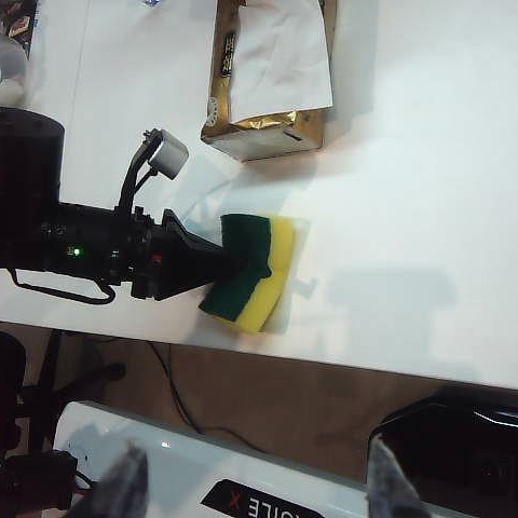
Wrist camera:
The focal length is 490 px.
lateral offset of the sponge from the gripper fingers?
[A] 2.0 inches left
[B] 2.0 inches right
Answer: [A]
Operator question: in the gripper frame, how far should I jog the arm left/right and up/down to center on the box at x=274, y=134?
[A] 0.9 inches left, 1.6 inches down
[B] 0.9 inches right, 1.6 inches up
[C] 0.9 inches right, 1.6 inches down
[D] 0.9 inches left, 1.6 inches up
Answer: [A]
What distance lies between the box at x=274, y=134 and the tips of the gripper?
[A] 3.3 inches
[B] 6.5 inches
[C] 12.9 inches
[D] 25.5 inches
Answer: [C]
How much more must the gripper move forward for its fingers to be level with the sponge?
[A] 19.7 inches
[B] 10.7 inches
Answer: [B]
